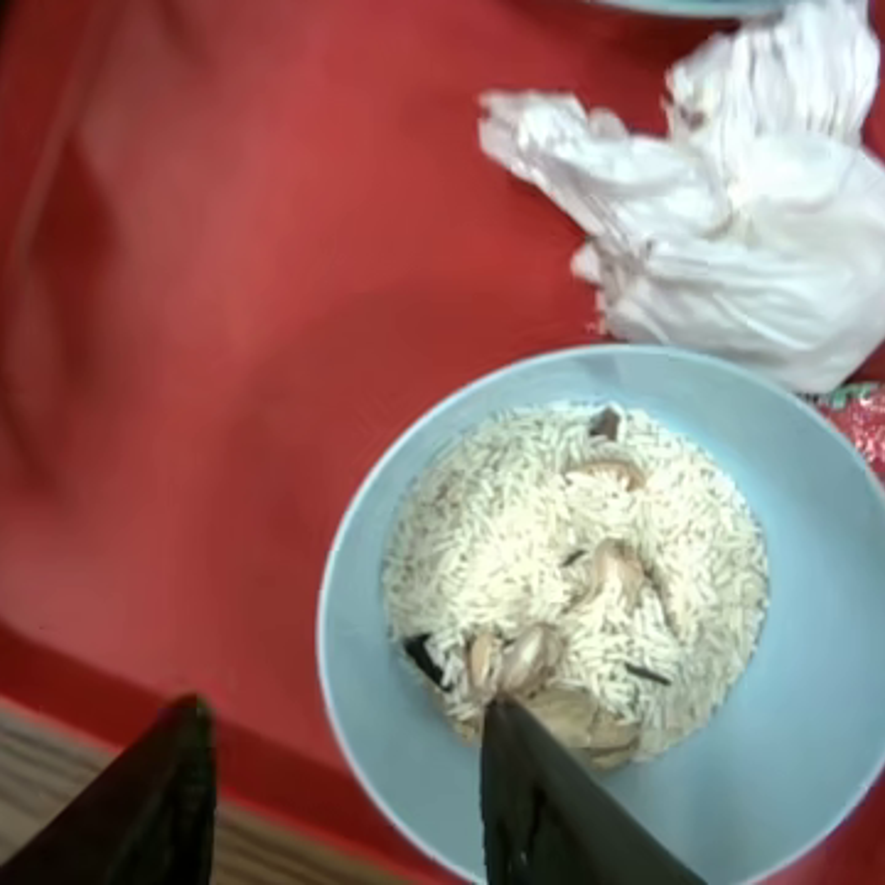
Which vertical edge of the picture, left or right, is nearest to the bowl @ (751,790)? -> right
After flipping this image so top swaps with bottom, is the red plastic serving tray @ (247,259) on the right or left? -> left
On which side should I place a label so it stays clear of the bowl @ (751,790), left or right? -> left
